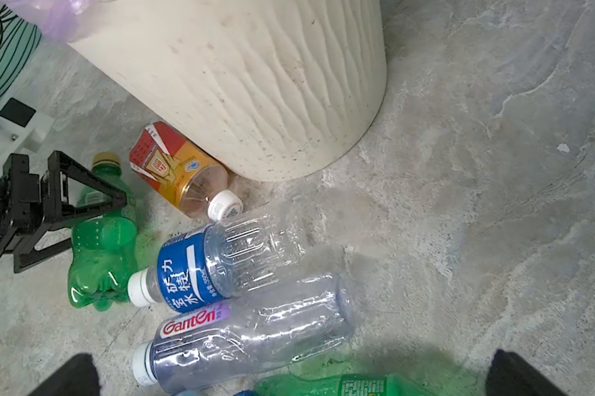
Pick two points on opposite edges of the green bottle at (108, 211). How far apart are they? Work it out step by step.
True size ≈ 17.0 cm
Edge pixels: (100, 310), (113, 153)
Apparent size = √((113 - 100)² + (310 - 153)²) = 158 px
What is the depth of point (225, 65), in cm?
24.3
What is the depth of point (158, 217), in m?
0.436
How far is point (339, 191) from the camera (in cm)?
37.4
